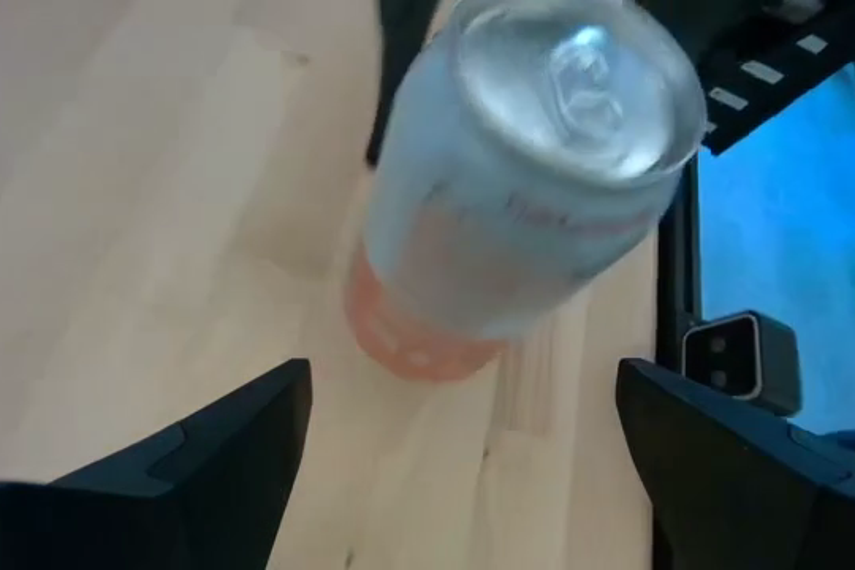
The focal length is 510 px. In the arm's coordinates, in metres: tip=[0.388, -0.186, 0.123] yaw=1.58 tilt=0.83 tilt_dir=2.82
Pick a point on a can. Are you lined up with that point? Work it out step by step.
Can: at (559, 133)
Going straight down, the gripper lands at: (340, 450)
Offset right in the image ≈ 0.006 m
Offset up in the image ≈ 0.039 m
Image right, in the arm's axes = (cos(yaw), sin(yaw)) = (cos(1.58), sin(1.58)) = (-0.009, 1.000)
Image up, in the arm's axes = (-sin(yaw), cos(yaw)) = (-1.000, -0.009)
Move = offset right × image right + offset up × image up = 0.006 × (-0.009, 1.000) + 0.039 × (-1.000, -0.009) = (-0.039, 0.006) m
New position = tip + move = (0.388, -0.186) + (-0.039, 0.006) = (0.349, -0.180) m
Length of the move = √((-0.039)² + 0.006²) = 0.039 m
Lined up (within 0.02 m)? 0.039 ≥ 0.02, so no
